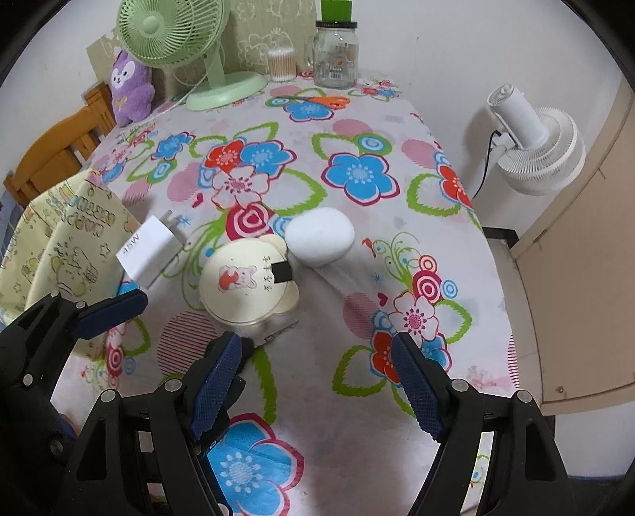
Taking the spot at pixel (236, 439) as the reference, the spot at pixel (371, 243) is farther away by 6.7 centimetres.
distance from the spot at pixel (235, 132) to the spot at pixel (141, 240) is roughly 20.5 centimetres
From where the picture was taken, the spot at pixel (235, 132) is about 29.1 centimetres away.
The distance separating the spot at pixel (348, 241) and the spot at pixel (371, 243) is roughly 2.8 centimetres.
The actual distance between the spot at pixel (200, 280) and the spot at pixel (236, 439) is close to 12.5 centimetres.
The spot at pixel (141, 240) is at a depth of 18.1 centimetres.
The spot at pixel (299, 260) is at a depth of 18.8 centimetres.
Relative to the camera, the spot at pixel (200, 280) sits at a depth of 18.1 centimetres.
